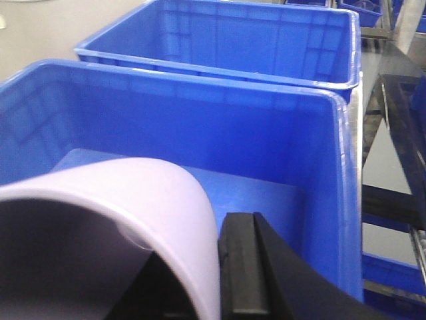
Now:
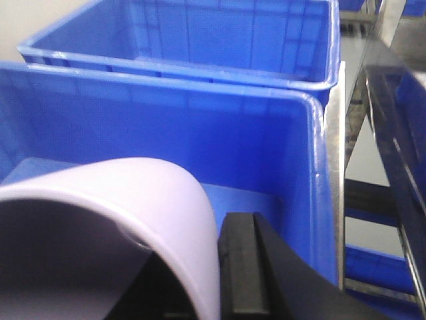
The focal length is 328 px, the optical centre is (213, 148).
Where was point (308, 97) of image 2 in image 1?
[333, 95]
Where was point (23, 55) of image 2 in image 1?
[79, 55]
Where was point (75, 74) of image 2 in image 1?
[127, 72]
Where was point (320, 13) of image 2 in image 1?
[341, 24]
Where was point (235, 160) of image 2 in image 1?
[263, 152]
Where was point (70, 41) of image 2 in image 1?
[114, 44]
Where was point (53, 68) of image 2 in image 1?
[108, 66]
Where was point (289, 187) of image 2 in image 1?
[313, 177]
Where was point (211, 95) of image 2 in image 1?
[246, 92]
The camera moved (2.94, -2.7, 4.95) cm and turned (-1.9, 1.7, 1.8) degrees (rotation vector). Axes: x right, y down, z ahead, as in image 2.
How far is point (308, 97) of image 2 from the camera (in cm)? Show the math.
In image 1: (333, 95)
Lens distortion: small
Without the rotation = (333, 95) rotated by (1.9, -1.7, -1.8) degrees = (321, 81)
Disparity in y = 81 - 97 = -16 px
Pixels from centre = 81 - 148 = -67 px
Depth = (focal length * move down - pixels from centre * move ahead) / disparity = (328 * (-2.7) - (-67) * 4.95) / (-16) = (-885.6 - (-331.65)) / (-16) = -553.95 / (-16) = 34.6 cm
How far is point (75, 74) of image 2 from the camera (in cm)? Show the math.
In image 1: (127, 72)
Lens distortion: small
Without the rotation = (127, 72) rotated by (1.9, -1.7, -1.8) degrees = (113, 63)
Disparity in x = 113 - 75 = 38 px
Pixels from centre = 113 - 213 = -100 px
Depth = (focal length * move right - pixels from centre * move ahead) / disparity = (328 * 2.94 - (-100) * 4.95) / 38 = (964.32 - (-495)) / 38 = 1459.32 / 38 = 38.4 cm
